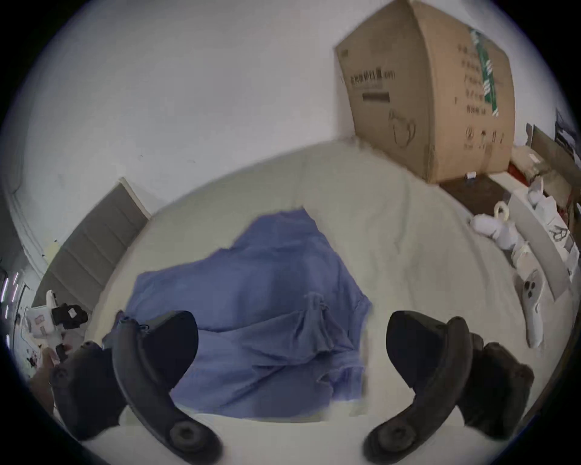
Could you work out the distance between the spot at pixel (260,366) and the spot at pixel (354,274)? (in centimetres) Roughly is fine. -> ~19 cm
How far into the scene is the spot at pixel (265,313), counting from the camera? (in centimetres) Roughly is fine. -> ~24 cm
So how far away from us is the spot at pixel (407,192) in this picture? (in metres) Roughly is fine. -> ~0.35 m
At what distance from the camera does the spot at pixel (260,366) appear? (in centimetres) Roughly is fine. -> ~18 cm
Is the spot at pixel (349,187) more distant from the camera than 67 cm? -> no
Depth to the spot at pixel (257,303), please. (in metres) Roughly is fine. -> ~0.26 m
